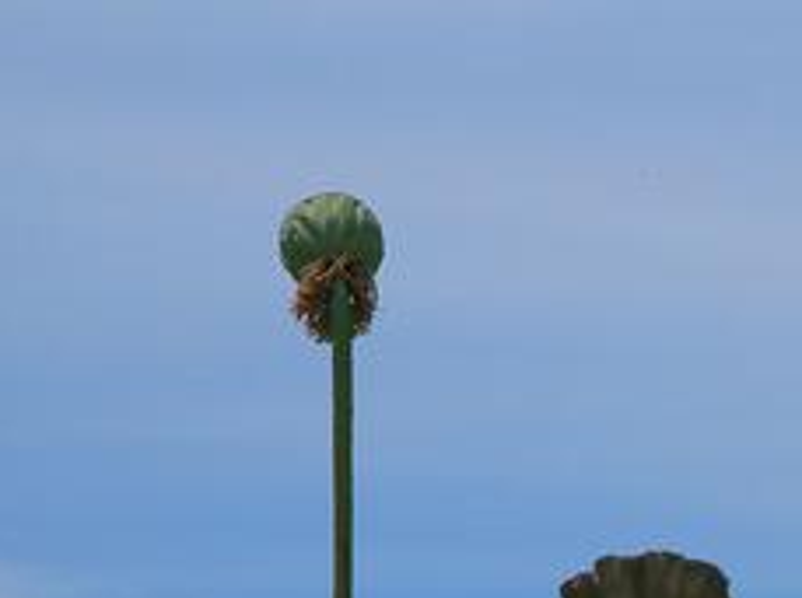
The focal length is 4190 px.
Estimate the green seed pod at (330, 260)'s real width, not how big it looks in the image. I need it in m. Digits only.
0.06
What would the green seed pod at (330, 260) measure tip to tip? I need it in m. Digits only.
0.08
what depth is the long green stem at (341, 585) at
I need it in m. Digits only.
2.09
